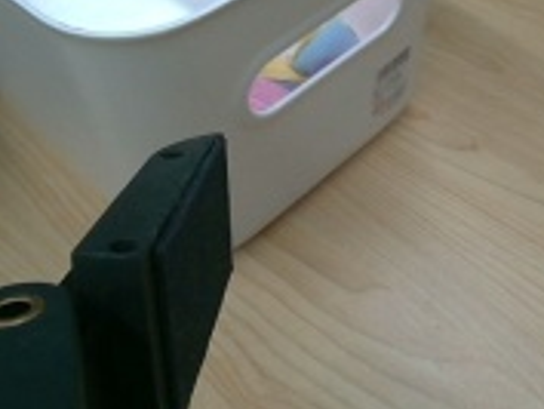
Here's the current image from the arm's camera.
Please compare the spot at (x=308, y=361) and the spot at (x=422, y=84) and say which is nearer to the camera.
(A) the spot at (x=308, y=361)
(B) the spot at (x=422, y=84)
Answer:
A
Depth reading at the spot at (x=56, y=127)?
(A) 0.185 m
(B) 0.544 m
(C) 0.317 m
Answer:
C
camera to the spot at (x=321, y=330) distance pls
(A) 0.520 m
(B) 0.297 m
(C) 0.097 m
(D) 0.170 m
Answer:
B
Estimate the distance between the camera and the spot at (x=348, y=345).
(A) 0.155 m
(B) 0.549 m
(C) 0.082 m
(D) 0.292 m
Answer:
D
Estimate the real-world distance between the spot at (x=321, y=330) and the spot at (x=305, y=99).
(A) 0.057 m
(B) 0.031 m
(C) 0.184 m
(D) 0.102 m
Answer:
D
